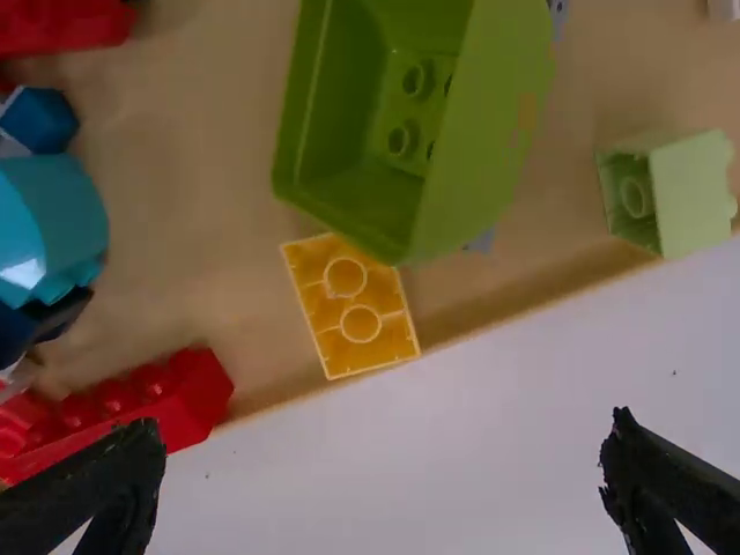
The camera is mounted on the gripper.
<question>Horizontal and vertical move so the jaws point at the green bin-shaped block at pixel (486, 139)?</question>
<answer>right: 2.2 cm, up: 5.8 cm</answer>
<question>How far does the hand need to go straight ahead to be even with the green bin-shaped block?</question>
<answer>3.0 cm</answer>
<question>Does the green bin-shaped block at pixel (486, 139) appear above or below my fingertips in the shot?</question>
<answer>above</answer>
